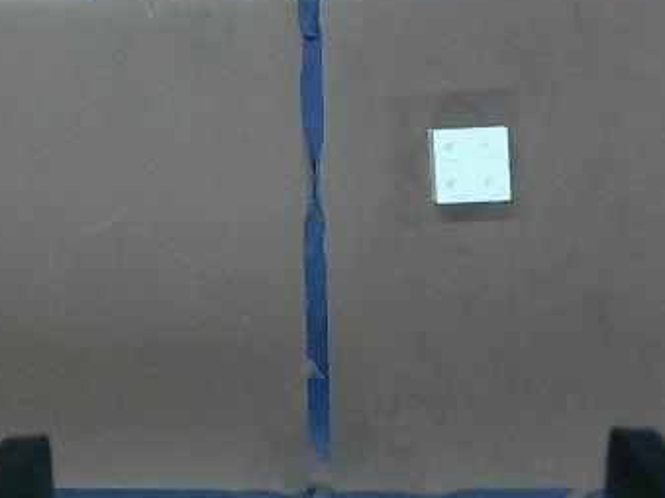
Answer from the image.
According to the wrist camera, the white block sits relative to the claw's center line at 0.9 inches up.
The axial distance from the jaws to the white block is 9.4 inches.
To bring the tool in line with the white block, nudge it right.
